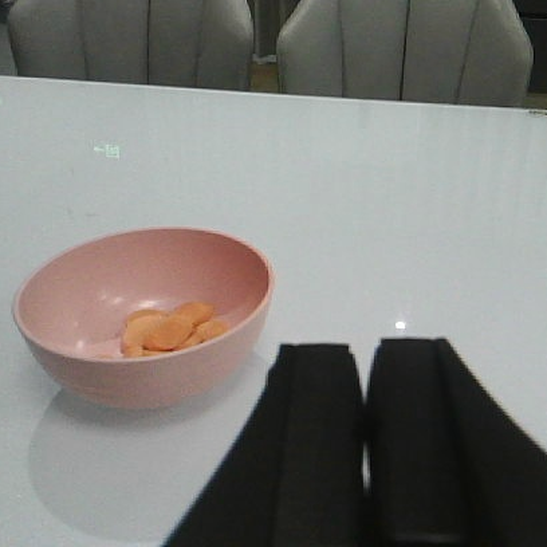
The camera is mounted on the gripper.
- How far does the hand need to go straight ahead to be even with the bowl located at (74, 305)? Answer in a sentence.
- Along the gripper's pointing direction, the bowl located at (74, 305) lies ahead of the fingertips by 22.9 centimeters.
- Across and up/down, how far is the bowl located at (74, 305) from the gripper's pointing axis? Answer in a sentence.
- The sideways and vertical offset from the gripper's axis to the bowl located at (74, 305) is 15.8 centimeters to the left and 10.9 centimeters down.
